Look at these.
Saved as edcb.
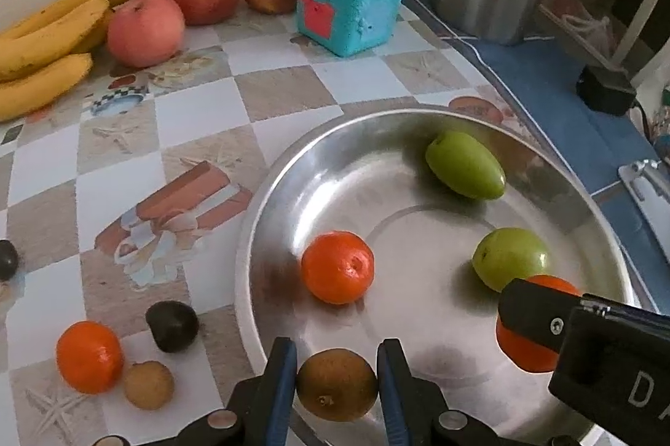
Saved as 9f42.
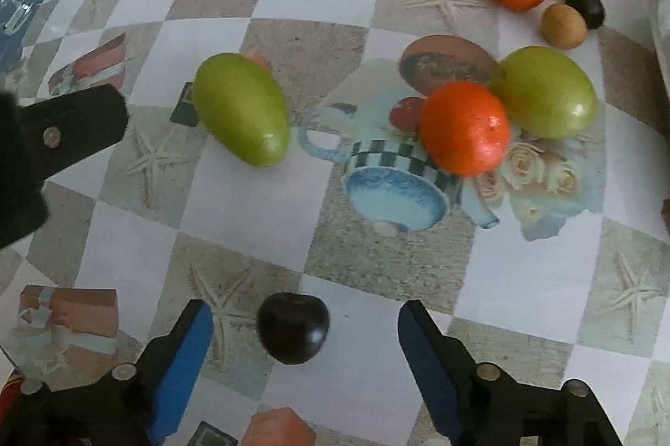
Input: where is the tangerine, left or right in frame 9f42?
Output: right
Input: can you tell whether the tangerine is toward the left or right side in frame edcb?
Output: left
